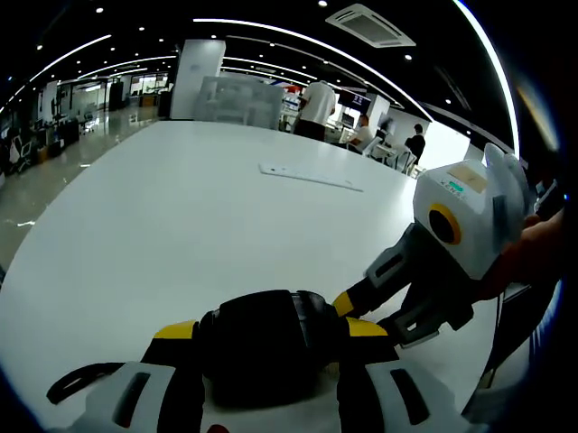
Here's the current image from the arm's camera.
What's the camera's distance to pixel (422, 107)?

11.7 feet

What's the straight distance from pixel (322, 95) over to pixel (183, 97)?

12.1 feet

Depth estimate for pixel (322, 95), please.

7.7 feet

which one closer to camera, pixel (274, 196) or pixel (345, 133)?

pixel (274, 196)

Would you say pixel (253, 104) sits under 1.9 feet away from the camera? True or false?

false

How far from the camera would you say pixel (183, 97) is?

12.2 feet

